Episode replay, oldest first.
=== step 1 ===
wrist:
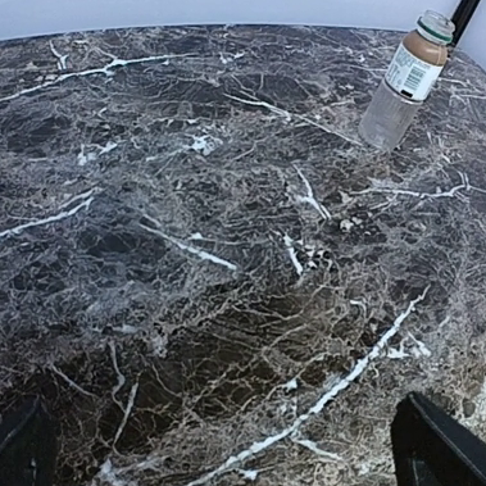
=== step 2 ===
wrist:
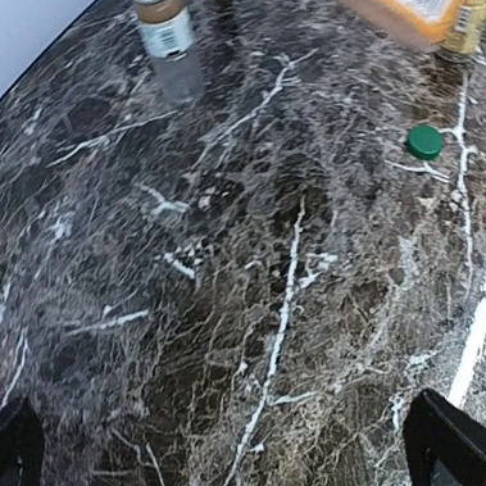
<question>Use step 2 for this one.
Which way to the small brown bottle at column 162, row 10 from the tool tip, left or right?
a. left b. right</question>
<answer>a</answer>
